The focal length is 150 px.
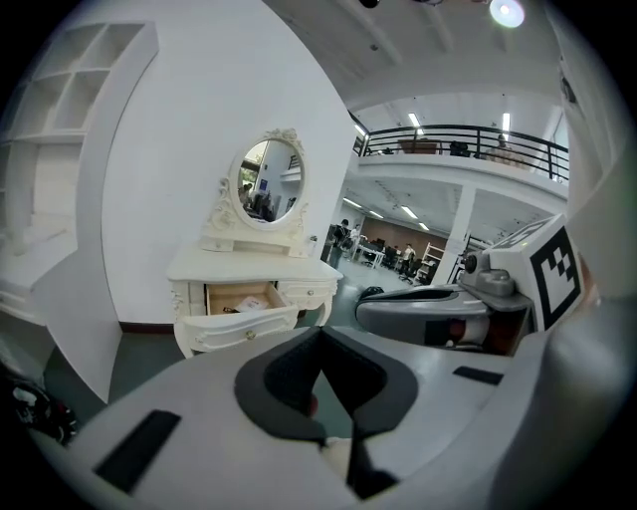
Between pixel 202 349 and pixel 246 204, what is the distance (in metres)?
0.817

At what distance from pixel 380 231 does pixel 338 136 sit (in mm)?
5507

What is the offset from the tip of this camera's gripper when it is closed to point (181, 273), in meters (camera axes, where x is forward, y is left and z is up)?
(0.340, 0.536, -0.017)

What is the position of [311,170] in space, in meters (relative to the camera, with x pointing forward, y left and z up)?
(1.041, 0.067, 0.637)

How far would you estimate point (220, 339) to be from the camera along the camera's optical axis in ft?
1.204

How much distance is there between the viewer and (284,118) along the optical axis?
0.763 metres

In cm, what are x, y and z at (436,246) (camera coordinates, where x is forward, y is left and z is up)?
(526.1, -480.2, 35.0)

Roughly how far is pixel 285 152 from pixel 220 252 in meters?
0.776

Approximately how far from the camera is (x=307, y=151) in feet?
3.154

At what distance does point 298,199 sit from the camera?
3.511 feet

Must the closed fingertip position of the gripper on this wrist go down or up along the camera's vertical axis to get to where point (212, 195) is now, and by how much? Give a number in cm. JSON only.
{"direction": "up", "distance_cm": 39.8}

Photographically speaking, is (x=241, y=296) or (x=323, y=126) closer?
(x=241, y=296)

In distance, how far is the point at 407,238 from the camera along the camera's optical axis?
18.920ft

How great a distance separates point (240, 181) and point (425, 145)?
141.06 inches

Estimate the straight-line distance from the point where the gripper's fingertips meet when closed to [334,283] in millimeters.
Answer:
898

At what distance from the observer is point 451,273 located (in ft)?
6.393

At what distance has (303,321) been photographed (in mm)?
1540

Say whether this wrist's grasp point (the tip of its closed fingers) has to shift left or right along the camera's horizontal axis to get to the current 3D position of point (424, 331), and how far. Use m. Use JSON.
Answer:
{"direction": "right", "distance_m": 0.063}

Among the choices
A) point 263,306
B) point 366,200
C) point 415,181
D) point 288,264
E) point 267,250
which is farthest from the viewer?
point 366,200

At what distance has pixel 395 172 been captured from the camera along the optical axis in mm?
2669

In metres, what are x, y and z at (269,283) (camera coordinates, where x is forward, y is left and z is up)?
(0.742, 0.261, -0.147)

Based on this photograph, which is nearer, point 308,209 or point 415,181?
point 308,209

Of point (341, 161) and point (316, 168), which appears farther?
point (341, 161)

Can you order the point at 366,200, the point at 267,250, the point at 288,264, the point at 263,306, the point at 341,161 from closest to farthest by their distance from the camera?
1. the point at 263,306
2. the point at 288,264
3. the point at 267,250
4. the point at 341,161
5. the point at 366,200

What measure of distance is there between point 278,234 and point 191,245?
56.9 cm

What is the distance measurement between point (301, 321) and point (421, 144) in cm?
393.1

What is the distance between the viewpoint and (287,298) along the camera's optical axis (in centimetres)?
78.4
